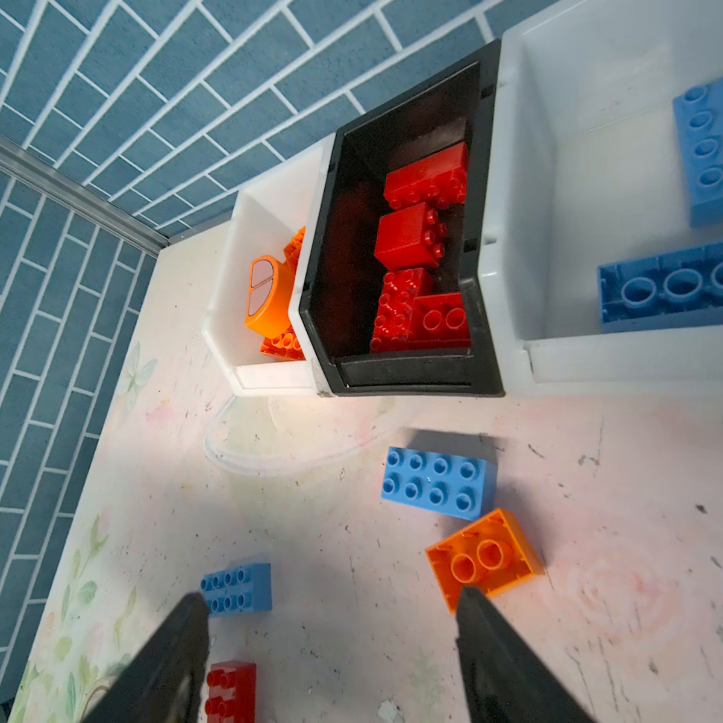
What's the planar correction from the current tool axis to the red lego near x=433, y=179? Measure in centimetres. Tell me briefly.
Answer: Go 7.9cm right and 7.5cm up.
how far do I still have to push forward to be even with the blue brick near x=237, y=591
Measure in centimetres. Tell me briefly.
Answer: The blue brick near x=237, y=591 is 15.0cm ahead.
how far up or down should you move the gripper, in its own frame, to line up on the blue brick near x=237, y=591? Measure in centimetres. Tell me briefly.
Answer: Move 19.5cm down.
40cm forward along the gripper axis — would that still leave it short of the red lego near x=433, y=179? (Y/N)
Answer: N.
